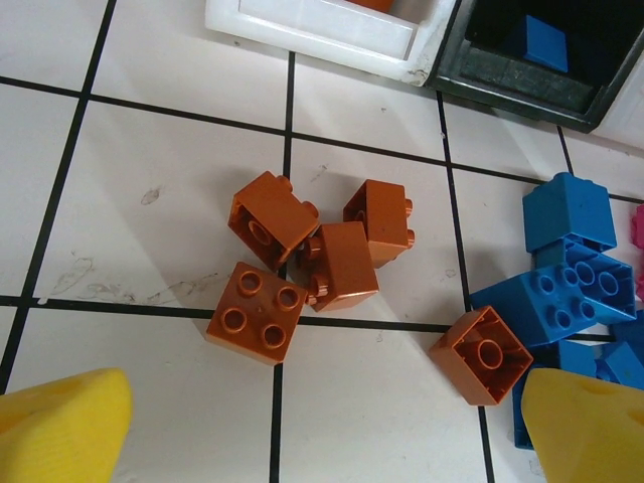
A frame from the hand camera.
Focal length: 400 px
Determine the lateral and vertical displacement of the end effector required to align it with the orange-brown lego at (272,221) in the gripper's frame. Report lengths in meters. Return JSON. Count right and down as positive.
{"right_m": -0.021, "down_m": -0.009}
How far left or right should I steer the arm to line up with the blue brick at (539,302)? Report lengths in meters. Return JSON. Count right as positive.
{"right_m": 0.095}
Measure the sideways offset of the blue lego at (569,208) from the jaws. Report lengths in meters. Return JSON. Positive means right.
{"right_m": 0.132}
